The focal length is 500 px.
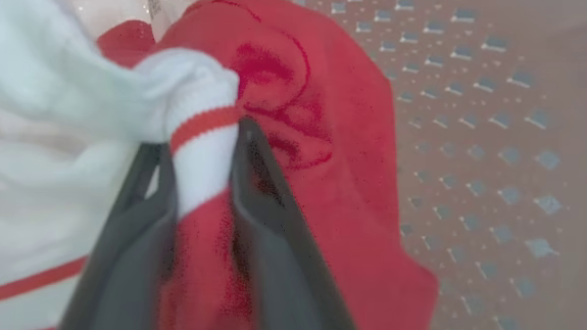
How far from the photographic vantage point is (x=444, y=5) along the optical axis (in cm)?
15.2

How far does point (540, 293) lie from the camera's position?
146mm

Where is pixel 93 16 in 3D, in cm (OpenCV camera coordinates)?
(-9.3, -6.9, 21.7)

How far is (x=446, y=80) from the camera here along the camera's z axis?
17.7 centimetres

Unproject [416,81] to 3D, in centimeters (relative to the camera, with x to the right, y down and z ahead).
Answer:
(4.5, -3.1, 19.0)

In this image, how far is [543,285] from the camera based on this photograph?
0.15m

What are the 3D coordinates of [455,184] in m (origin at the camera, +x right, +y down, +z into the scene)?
(0.055, 0.006, 0.182)

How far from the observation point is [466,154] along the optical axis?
0.18m

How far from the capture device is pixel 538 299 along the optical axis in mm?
145

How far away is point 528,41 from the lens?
14.0 centimetres

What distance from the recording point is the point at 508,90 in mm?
155

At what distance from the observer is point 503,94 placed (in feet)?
0.52
